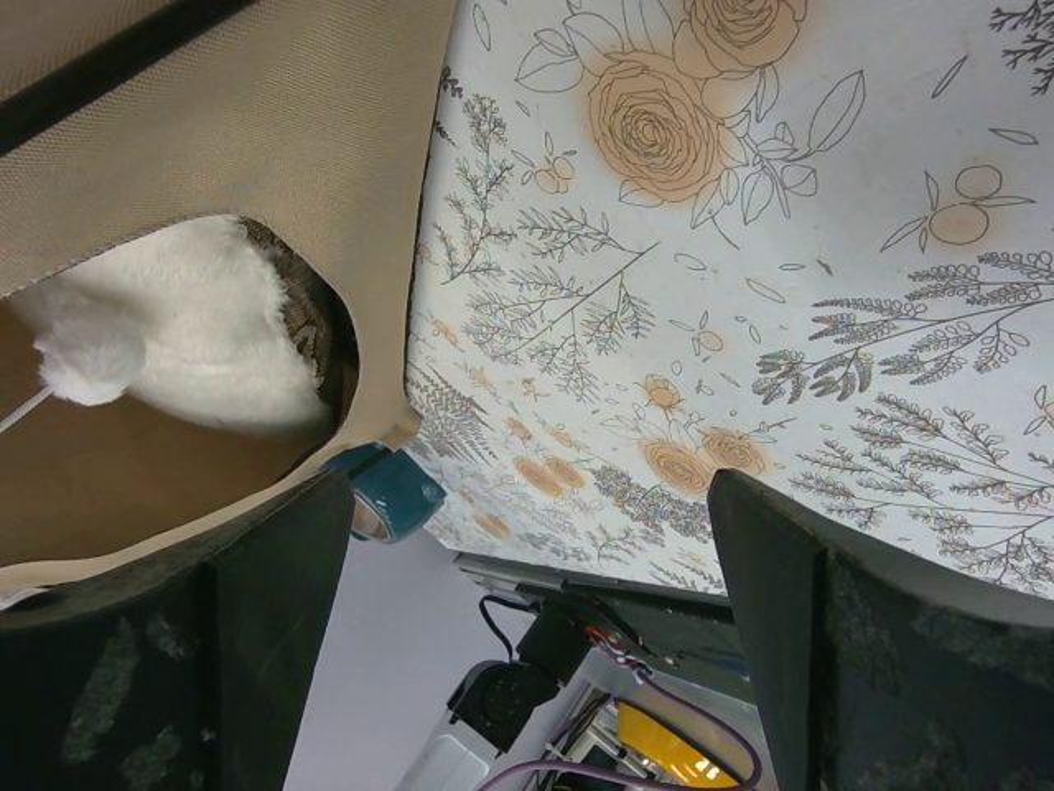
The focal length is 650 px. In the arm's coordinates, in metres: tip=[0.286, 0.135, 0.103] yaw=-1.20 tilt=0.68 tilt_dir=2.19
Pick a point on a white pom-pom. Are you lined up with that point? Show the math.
White pom-pom: pixel (93, 353)
Where the gripper would land if lowered vertically: (726, 250)
Gap right in the picture: about -0.194 m
Gap up in the picture: about -0.072 m
Picture right, in the arm's axes = (cos(yaw), sin(yaw)) = (cos(-1.20), sin(-1.20)) = (0.362, -0.932)
Picture up, in the arm's axes = (-sin(yaw), cos(yaw)) = (0.932, 0.362)
Move = gap right * picture right + gap up * picture up = -0.194 * (0.362, -0.932) + (-0.072) * (0.932, 0.362) = (-0.137, 0.155) m
New position = tip + move = (0.286, 0.135) + (-0.137, 0.155) = (0.149, 0.290) m
Length of the move = sqrt((-0.137)^2 + 0.155^2) = 0.207 m
Lined up (within 0.02 m)? 0.207 >= 0.02, so no
